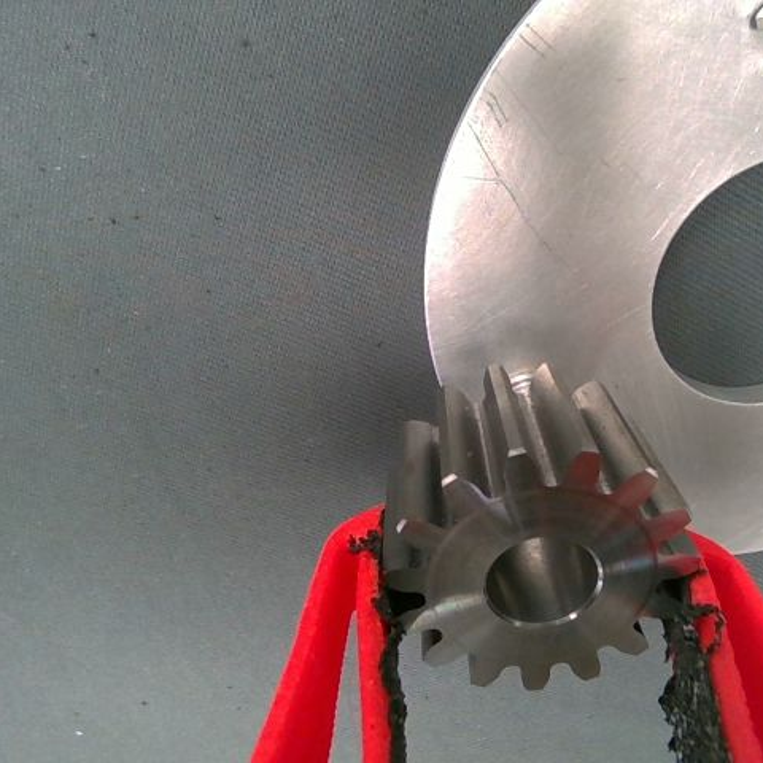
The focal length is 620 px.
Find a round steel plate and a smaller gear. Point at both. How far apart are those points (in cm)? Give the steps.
Round steel plate: pixel (615, 112), depth ≈ 10.6 cm
Smaller gear: pixel (534, 528), depth ≈ 7.6 cm
Gap across the image ≈ 6.7 cm
Depth gap = 10.6 - 7.6 = 3.0 cm
Total distance = sqrt(gap across the image^2 + depth gap^2) = sqrt(6.7^2 + 3.0^2) = 7.3 cm
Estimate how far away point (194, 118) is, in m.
0.108
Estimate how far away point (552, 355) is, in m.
0.127
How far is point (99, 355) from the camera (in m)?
0.128
